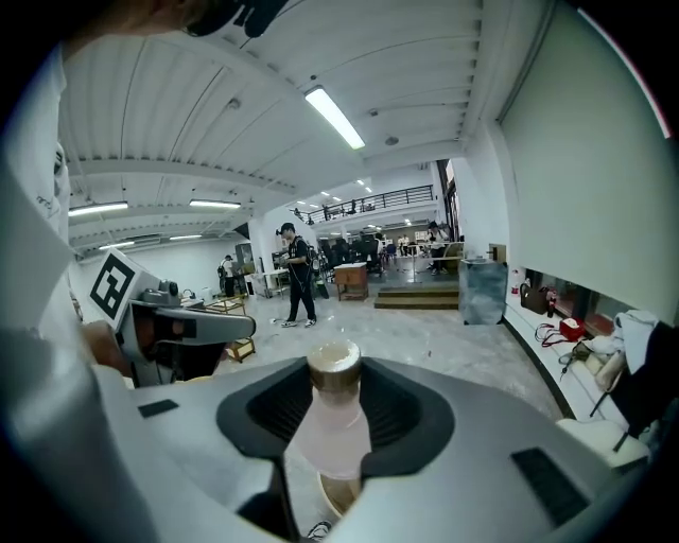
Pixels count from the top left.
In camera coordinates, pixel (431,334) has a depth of 5.6ft.
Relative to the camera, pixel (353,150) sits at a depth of 7.9ft.
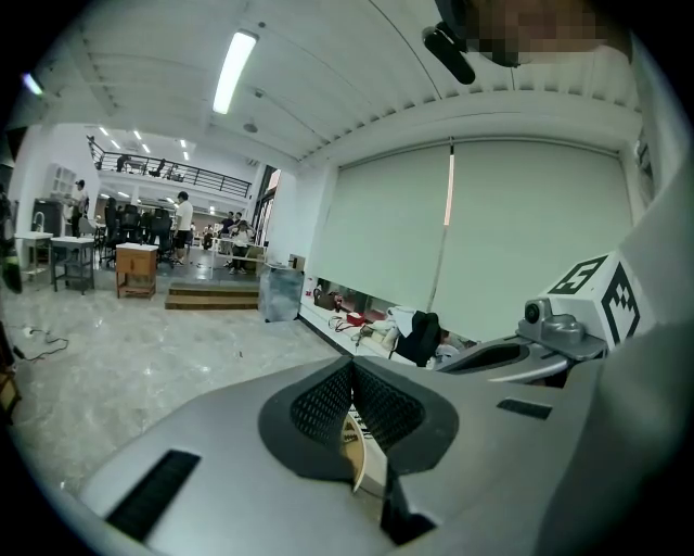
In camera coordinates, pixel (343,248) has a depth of 7.2ft.
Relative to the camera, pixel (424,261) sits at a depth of 4.9ft.
